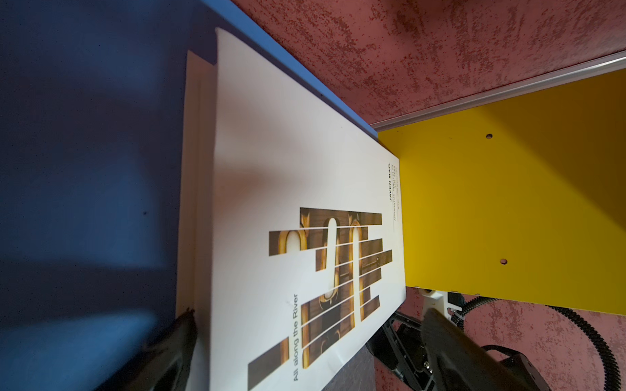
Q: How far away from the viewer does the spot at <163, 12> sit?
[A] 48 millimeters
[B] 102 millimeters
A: B
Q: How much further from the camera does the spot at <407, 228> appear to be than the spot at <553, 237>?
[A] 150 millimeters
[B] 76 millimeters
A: B
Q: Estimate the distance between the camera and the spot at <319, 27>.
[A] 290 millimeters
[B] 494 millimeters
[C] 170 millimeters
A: A
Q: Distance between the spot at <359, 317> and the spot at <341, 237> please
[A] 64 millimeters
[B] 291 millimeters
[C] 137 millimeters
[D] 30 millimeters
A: A
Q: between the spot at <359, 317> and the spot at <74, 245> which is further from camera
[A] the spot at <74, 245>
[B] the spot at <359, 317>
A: B
